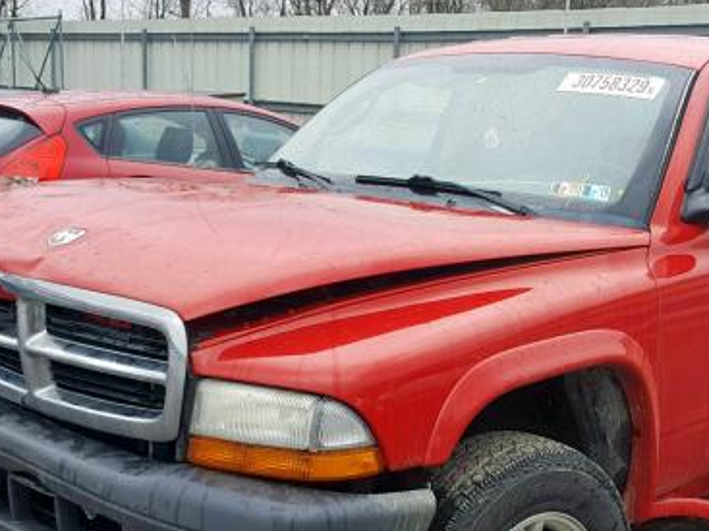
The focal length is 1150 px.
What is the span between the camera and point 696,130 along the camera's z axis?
11.7 feet

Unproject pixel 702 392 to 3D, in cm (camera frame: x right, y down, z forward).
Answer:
(107, 39, 347)

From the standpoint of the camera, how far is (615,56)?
3916 mm

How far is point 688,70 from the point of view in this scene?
3.75m

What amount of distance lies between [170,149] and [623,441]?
17.4 ft

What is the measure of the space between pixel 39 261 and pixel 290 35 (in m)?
16.3

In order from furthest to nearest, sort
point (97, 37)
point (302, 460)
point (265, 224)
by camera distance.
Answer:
point (97, 37), point (265, 224), point (302, 460)

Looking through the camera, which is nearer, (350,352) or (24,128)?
(350,352)

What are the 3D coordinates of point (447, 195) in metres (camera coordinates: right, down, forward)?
(0.29, -0.21, 3.57)

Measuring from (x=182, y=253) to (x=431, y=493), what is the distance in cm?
82

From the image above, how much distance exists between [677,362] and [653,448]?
0.87 ft

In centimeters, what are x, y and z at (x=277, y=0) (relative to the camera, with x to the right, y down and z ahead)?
(-313, -1084, 4851)

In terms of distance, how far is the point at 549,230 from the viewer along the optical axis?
3.21 metres

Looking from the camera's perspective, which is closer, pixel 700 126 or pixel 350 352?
pixel 350 352

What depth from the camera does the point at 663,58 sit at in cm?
384

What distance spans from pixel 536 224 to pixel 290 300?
2.92 feet

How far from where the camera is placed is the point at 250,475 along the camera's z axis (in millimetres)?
2592

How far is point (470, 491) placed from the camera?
8.96 feet

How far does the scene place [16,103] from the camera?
7963 mm

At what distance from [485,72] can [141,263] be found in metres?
1.74

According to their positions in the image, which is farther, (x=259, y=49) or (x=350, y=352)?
(x=259, y=49)

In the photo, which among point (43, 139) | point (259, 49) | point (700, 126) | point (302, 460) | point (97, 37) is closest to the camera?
point (302, 460)

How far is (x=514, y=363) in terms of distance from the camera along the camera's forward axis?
9.23ft
